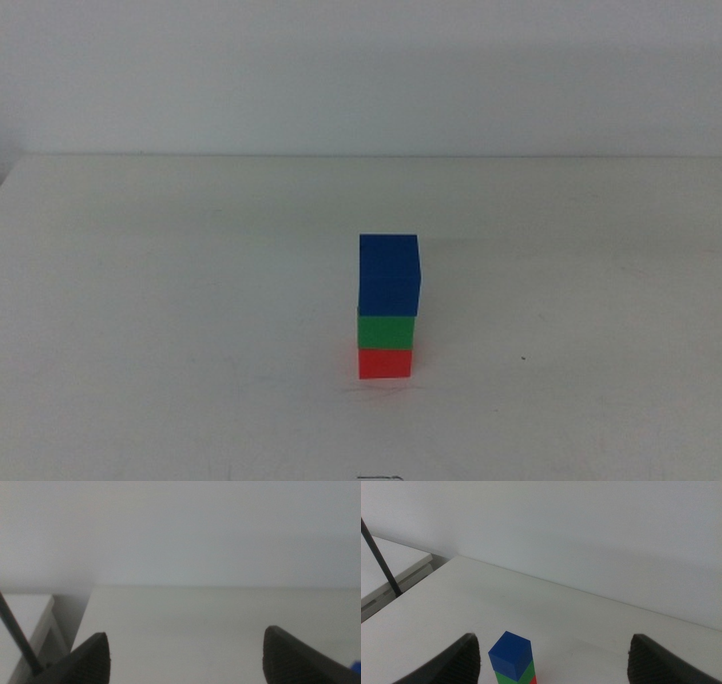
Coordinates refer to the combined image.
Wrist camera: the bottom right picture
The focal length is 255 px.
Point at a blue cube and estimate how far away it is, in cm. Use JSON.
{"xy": [509, 651], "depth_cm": 38.9}
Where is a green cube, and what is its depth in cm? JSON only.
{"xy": [525, 675], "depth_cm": 41.6}
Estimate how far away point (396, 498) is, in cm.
91.9
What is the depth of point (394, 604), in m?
0.712
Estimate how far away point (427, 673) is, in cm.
8.0
